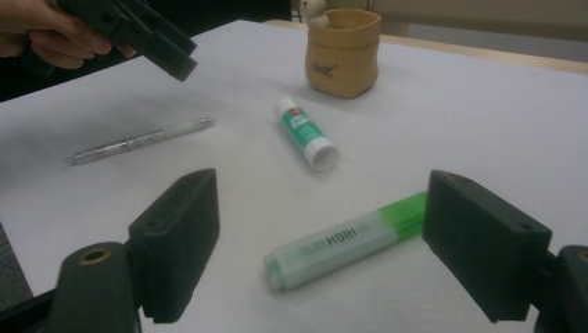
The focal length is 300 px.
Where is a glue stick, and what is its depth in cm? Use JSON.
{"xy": [319, 149], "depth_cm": 24.1}
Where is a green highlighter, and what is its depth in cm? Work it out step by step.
Location: (319, 253)
Opposite edges: (341, 223), (357, 259)
Size in pixels = sqrt((357 - 341)^2 + (259 - 223)^2) = 39 px
Physical size: about 2.3 cm
Distance from the camera = focal length * physical size / size in pixels = 300 * 2.3 / 39 = 17.7 cm
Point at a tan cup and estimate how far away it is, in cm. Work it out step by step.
Location: (341, 49)
Opposite edges: (307, 51), (376, 55)
Size in pixels = sqrt((376 - 307)^2 + (55 - 51)^2) = 69 px
Physical size: about 7.6 cm
Distance from the camera = focal length * physical size / size in pixels = 300 * 7.6 / 69 = 33.0 cm
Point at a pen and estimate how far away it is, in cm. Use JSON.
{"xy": [143, 140], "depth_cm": 30.9}
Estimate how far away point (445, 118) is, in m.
0.299
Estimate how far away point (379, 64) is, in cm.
41.3
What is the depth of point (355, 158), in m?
0.264
